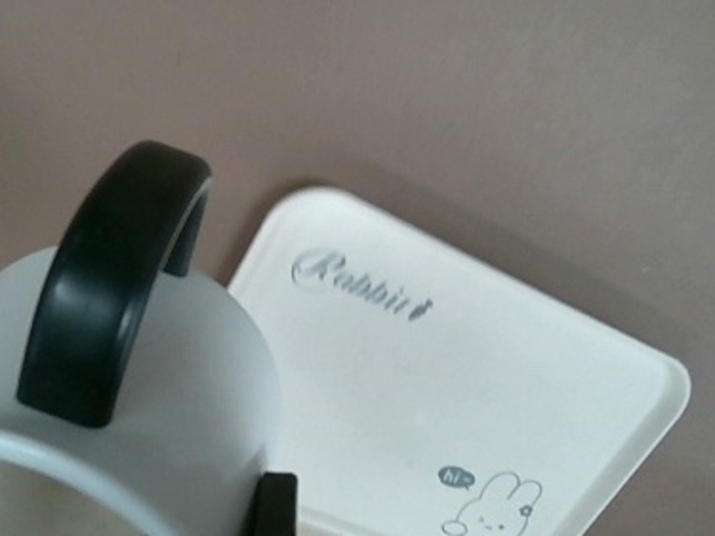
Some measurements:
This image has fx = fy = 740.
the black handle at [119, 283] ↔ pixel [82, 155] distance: 295 mm
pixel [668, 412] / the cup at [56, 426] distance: 478 mm
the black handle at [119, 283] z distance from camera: 106 mm
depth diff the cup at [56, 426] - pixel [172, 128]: -271 mm
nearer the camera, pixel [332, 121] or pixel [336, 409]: pixel [332, 121]
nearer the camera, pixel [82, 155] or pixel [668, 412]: pixel [82, 155]
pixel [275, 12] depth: 366 mm
